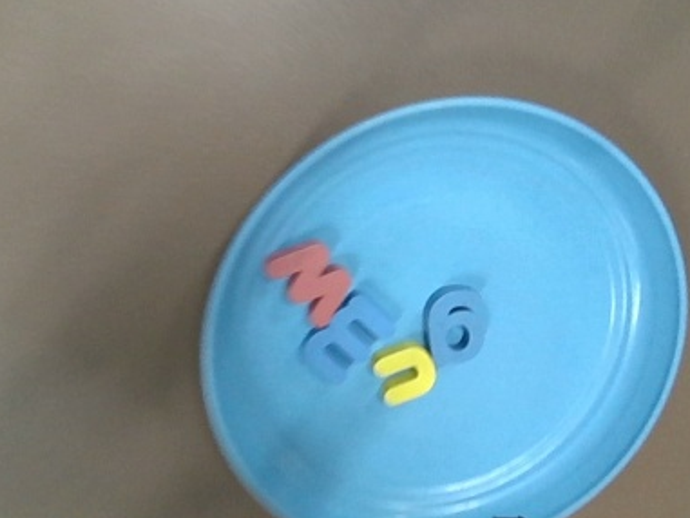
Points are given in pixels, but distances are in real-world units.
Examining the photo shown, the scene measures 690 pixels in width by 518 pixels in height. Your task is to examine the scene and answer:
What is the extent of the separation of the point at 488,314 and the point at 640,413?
0.081 m

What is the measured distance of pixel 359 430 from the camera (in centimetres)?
30.2

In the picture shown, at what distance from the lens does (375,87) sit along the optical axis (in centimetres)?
26.9

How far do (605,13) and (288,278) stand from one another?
0.161 m

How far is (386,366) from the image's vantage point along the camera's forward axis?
29.2 centimetres

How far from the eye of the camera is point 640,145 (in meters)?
0.292

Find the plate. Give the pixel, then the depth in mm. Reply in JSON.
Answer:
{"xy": [575, 245], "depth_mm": 292}

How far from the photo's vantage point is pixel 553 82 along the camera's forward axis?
27.9cm

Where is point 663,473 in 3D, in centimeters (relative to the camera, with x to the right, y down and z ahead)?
(15.5, 10.5, 34.0)

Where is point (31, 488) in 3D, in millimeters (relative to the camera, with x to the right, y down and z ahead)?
(-132, 97, 290)

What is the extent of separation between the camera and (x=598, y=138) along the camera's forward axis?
0.264 meters

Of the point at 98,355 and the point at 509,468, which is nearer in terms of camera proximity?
the point at 98,355

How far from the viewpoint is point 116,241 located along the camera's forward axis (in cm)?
26.9

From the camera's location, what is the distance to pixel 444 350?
0.293 m

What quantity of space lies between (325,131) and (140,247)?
8.4 cm

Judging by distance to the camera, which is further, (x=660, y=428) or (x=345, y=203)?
(x=660, y=428)

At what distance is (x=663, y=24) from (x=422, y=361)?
165 millimetres

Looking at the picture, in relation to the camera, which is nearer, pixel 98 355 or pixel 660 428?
pixel 98 355
